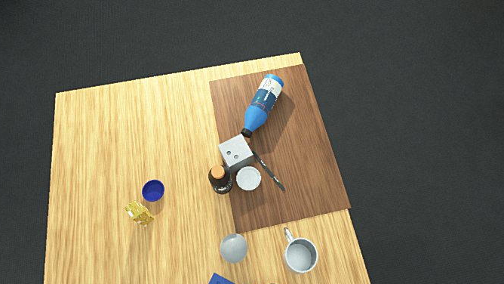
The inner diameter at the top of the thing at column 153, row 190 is 0.053 meters.
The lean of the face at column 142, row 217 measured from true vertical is 1°.
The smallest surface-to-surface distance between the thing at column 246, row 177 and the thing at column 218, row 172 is 0.011 meters.
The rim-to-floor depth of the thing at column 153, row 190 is 0.015 meters.
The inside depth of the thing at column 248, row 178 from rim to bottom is 0.012 meters.
